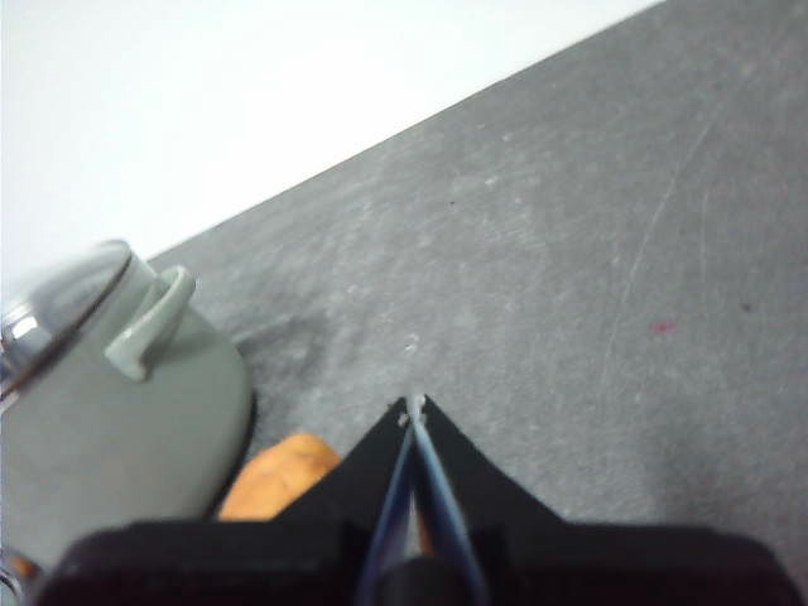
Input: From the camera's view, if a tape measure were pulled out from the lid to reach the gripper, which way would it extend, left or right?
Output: right
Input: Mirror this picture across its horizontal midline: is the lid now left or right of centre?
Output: left
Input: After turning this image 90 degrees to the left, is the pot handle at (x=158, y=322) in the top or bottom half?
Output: bottom
